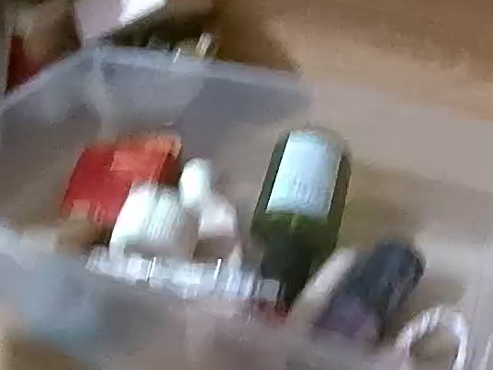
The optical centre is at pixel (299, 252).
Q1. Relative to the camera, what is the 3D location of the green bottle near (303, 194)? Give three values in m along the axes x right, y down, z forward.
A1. 0.005, -0.023, 0.256

